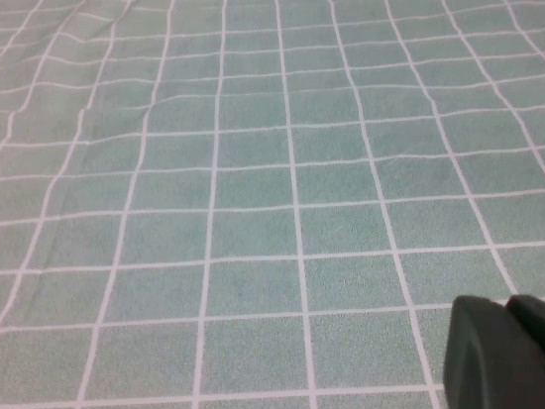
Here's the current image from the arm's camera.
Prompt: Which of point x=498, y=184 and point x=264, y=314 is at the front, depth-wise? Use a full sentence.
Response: Of point x=498, y=184 and point x=264, y=314, the camera is closer to point x=264, y=314.

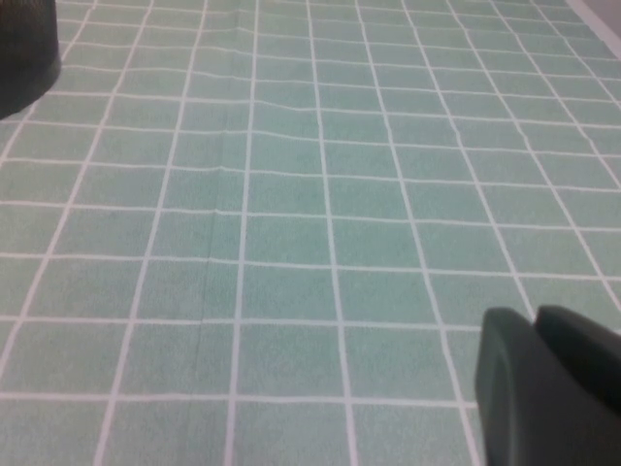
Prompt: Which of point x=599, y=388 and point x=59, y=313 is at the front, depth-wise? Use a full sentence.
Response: Of point x=599, y=388 and point x=59, y=313, the camera is closer to point x=599, y=388.

